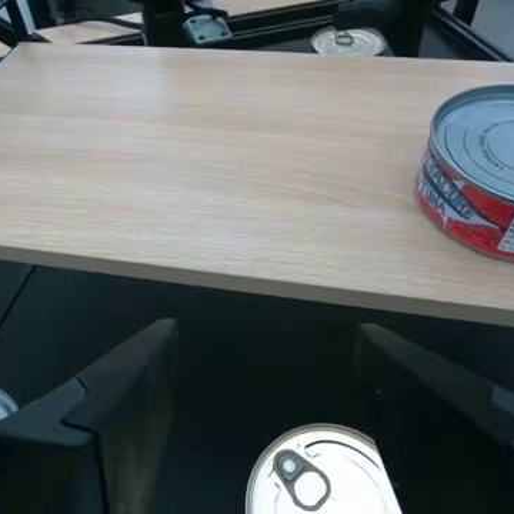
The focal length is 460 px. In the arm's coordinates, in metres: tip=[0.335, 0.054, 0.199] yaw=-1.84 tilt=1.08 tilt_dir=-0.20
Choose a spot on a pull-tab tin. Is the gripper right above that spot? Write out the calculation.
Pull-tab tin: pixel (317, 479)
Going straight down, the gripper lands at: (280, 432)
Offset right in the image ≈ 0.017 m
Offset up in the image ≈ 0.014 m, ignoring height (the point only appears below the landing spot because of the viewpoint)
Image right, in the arm's axes = (cos(yaw), sin(yaw)) = (cos(-1.84), sin(-1.84)) = (-0.266, -0.964)
Image up, in the arm's axes = (-sin(yaw), cos(yaw)) = (0.964, -0.266)
Move = offset right × image right + offset up × image up = 0.017 × (-0.266, -0.964) + 0.014 × (0.964, -0.266) = (0.009, -0.020) m
Target = tip + move = (0.335, 0.054) + (0.009, -0.020) = (0.344, 0.034) m
Distance to move = √(0.009² + (-0.020)²) = 0.022 m
Lined up (within 0.02 m)? 0.022 ≥ 0.02, so no
